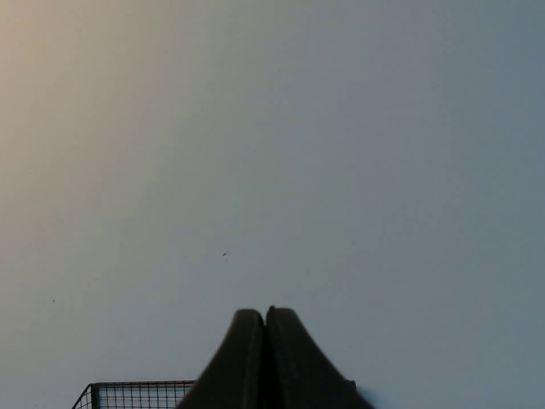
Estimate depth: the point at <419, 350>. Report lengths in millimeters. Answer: About 455mm
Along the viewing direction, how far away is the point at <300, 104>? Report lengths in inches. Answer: About 18.4in
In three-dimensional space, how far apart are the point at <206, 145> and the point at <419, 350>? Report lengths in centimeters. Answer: About 26.5cm
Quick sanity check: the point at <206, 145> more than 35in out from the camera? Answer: No
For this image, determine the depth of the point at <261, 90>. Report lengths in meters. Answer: About 0.473m
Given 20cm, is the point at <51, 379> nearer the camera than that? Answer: No
